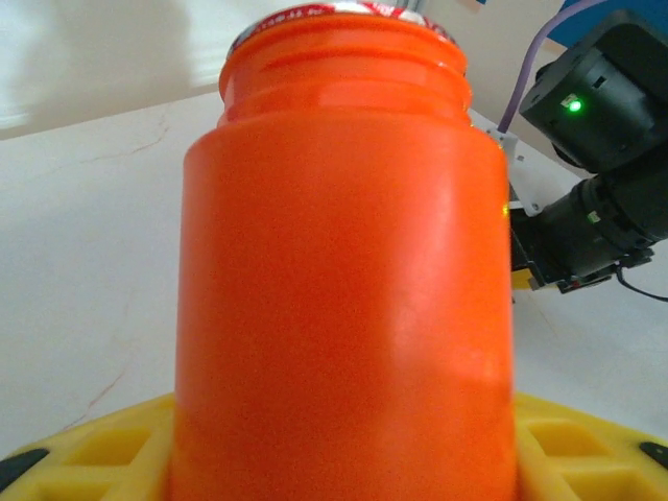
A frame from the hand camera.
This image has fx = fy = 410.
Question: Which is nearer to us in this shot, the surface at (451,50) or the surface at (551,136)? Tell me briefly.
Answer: The surface at (451,50).

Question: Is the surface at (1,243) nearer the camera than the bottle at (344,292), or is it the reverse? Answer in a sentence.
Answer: Pretty sure it's the bottle at (344,292).

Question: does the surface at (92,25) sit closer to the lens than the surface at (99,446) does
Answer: Nope

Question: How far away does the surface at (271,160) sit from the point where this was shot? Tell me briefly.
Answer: Roughly 56 millimeters from the viewpoint.

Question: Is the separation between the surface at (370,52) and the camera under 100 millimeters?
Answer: Yep

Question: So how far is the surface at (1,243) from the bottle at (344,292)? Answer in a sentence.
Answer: The distance is about 369 millimeters.

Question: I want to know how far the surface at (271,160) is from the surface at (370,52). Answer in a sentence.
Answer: I'd say 22 millimeters.

